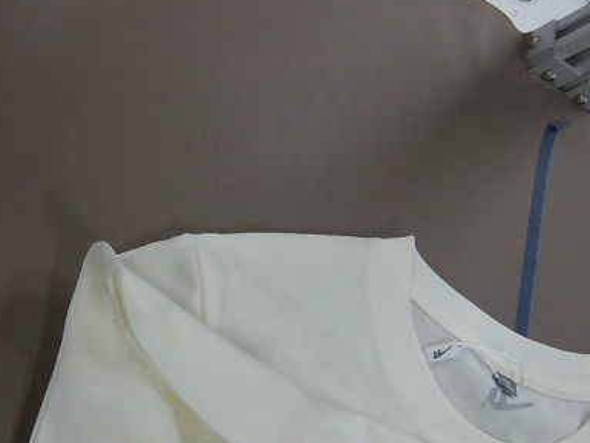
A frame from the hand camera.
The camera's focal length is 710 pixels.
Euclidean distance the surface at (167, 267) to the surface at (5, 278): 0.070 m
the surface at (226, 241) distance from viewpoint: 0.342 m
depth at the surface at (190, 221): 0.335 m
